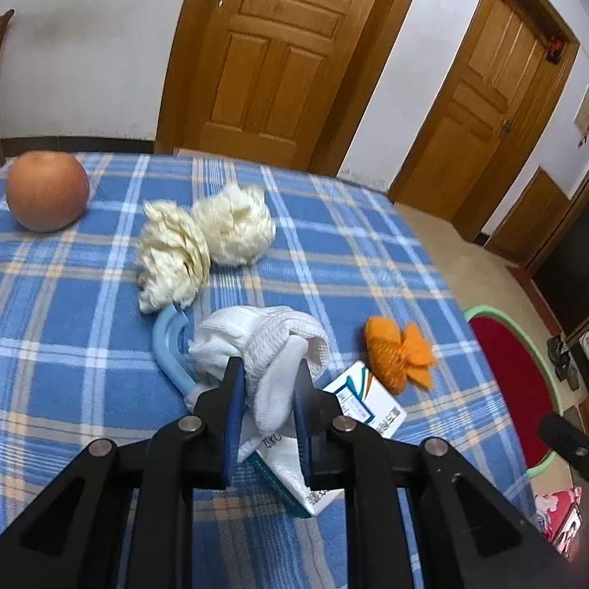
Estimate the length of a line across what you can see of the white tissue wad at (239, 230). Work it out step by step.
Real size ≈ 5.4 cm
Endpoints: (221, 190), (252, 259)
Size in pixels = √((252 - 221)² + (259 - 190)²) = 76 px
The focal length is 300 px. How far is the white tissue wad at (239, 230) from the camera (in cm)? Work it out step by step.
Depth = focal length × real size / size in pixels = 300 × 5.4 / 76 = 21.3 cm
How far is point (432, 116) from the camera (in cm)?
127.0
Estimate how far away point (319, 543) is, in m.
0.113
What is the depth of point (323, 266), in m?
0.261
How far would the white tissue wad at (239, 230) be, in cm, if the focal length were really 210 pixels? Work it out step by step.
Depth = focal length × real size / size in pixels = 210 × 5.4 / 76 = 14.9 cm
